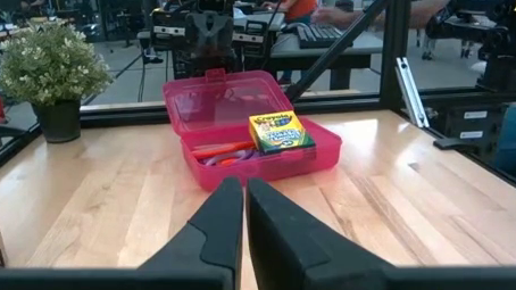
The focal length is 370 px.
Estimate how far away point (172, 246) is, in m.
0.066
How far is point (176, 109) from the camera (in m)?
0.636
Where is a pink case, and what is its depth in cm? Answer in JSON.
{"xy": [211, 102], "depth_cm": 66.4}
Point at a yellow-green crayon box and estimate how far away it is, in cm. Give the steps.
Position in the image: (280, 134)
Edges: (252, 136), (302, 127)
Size in pixels = sqrt((302 - 252)^2 + (136 - 127)^2) = 51 px
True size ≈ 7.5 cm
Distance from the camera = focal length * true size / size in pixels = 370 * 7.5 / 51 = 54.4 cm
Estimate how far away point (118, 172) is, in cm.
55.7
